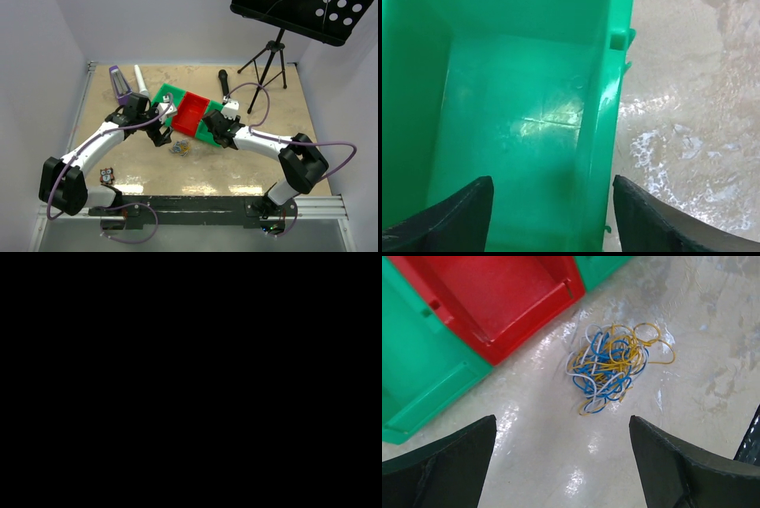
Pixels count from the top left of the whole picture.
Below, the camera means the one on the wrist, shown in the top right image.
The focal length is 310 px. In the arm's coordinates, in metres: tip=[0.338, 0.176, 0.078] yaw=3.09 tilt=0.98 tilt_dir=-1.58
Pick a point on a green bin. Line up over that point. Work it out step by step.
Green bin: at (525, 111)
Where the gripper would land: (559, 183)
Error right in the picture ≈ -0.023 m
Error up in the picture ≈ 0.049 m
Picture right, in the arm's axes = (cos(yaw), sin(yaw)) = (cos(3.09), sin(3.09)) = (-0.999, 0.052)
Picture up, in the arm's axes = (-sin(yaw), cos(yaw)) = (-0.052, -0.999)
Move = error right × picture right + error up × picture up = -0.023 × (-0.999, 0.052) + 0.049 × (-0.052, -0.999) = (0.020, -0.050) m
Target = tip + move = (0.338, 0.176) + (0.020, -0.050) = (0.358, 0.126) m
Length of the move = √(0.020² + (-0.050)²) = 0.054 m
Lined up already (within 0.02 m)? 0.054 ≥ 0.02, so no
